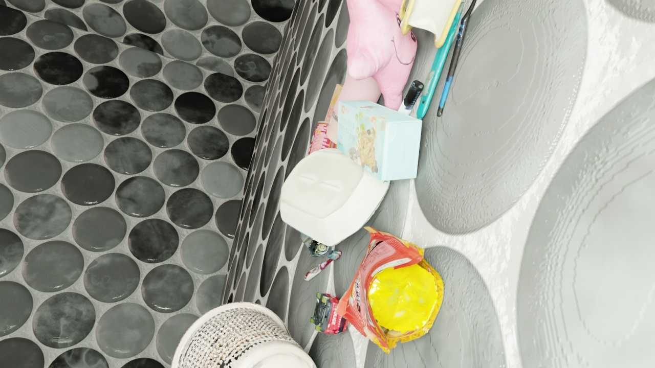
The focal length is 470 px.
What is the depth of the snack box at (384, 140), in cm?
63.8
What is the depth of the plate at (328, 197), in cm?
74.9
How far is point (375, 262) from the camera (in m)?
0.512
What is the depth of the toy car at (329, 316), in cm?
69.9
